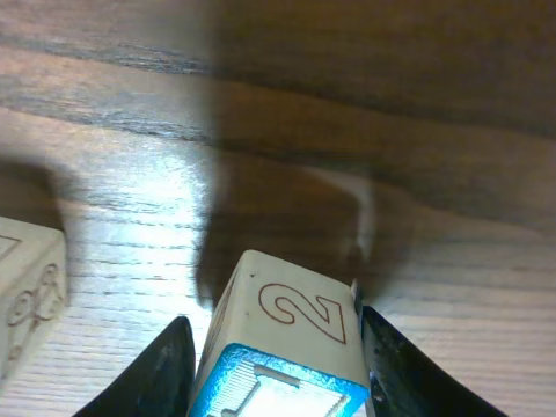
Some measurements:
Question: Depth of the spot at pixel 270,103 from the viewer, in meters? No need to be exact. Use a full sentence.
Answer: The camera is separated from the spot at pixel 270,103 by 0.08 m.

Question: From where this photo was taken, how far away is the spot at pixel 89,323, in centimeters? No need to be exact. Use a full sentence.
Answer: Seen from the camera, the spot at pixel 89,323 lies at a depth of 11 cm.

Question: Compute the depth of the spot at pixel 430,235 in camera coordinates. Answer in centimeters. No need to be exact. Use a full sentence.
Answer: The estimated depth of the spot at pixel 430,235 from the camera is 9 cm.

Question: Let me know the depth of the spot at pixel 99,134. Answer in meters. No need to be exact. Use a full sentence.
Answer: In camera coordinates, the spot at pixel 99,134 has a depth of 0.08 m.

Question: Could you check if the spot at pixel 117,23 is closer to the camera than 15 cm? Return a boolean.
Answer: True

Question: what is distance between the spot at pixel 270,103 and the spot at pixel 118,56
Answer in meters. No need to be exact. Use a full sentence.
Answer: The spot at pixel 270,103 and the spot at pixel 118,56 are 0.03 m apart.

